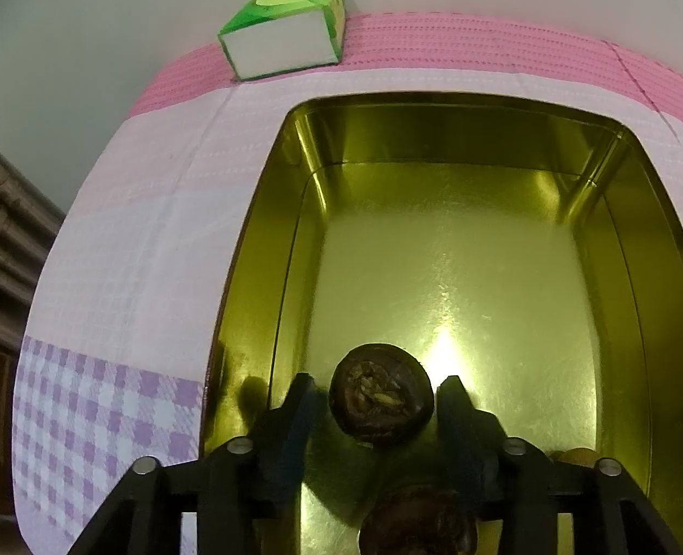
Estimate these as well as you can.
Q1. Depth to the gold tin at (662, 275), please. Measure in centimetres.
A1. Somewhere near 9.4 cm.

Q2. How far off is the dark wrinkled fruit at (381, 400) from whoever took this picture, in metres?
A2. Looks like 0.104 m.

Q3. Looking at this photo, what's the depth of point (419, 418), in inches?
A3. Point (419, 418) sits about 4.0 in away.

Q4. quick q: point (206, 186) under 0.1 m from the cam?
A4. no

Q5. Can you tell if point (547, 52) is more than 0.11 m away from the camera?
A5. yes

